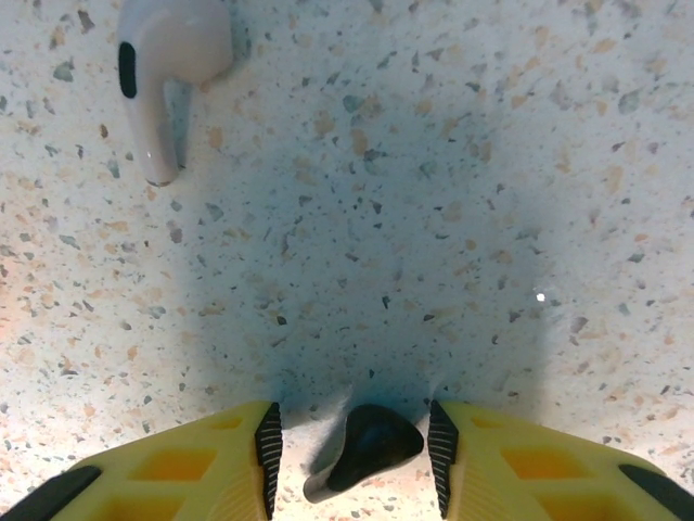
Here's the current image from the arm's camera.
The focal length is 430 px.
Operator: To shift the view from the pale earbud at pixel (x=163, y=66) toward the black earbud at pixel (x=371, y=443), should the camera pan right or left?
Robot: Right.
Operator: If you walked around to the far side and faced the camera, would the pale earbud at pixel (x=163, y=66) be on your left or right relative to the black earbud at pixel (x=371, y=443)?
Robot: Right.
